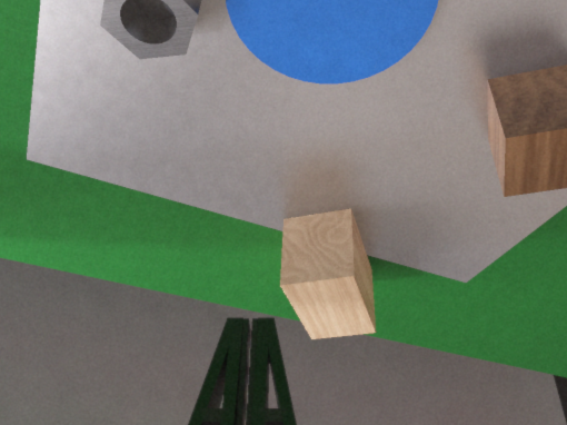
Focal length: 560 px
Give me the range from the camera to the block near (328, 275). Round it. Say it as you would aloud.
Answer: Fourteen inches
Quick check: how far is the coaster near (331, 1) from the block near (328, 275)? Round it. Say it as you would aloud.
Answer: Six inches
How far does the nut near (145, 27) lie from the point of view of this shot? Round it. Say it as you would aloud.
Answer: Ten inches
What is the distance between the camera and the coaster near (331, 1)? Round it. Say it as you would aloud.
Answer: Ten inches
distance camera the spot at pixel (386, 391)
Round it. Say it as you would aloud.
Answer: Twenty-nine inches
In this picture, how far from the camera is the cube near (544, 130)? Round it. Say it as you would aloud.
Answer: Ten inches
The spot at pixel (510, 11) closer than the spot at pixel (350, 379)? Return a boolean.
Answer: True
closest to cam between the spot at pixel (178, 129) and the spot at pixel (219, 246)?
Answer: The spot at pixel (178, 129)
